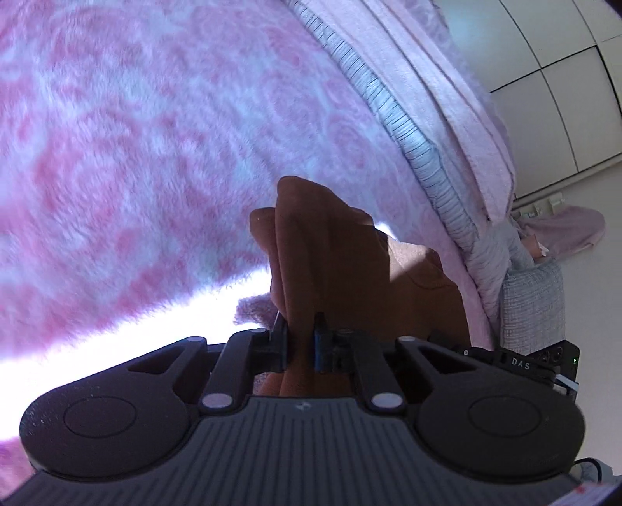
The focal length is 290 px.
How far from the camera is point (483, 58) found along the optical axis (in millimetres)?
1318

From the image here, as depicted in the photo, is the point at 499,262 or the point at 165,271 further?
the point at 499,262

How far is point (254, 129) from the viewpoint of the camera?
0.277 meters

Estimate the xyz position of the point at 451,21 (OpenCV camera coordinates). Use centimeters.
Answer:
(96.1, -143.8, 126.0)

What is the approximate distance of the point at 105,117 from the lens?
6.08 inches

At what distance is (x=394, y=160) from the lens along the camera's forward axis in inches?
21.10

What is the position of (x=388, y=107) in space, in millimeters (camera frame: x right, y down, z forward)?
(171, -272, 513)

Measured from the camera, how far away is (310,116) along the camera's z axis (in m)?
0.369

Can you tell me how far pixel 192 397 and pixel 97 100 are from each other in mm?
207

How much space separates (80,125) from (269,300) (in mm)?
192

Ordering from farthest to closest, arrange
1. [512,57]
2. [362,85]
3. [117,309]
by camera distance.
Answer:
[512,57] > [362,85] > [117,309]

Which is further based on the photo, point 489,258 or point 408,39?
point 489,258

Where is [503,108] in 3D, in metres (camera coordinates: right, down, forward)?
(1.366, -0.924, 1.450)

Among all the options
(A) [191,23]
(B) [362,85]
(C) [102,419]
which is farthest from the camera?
(B) [362,85]

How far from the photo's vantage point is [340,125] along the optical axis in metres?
0.425

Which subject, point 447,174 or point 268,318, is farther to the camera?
point 447,174

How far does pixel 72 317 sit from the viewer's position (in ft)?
0.367

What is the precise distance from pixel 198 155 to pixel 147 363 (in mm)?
181

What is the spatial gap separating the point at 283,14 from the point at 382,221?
442mm

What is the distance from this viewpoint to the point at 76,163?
0.133 m

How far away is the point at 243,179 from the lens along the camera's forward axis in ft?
0.797

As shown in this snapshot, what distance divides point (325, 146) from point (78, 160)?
30.5cm

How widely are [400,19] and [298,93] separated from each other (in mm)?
290
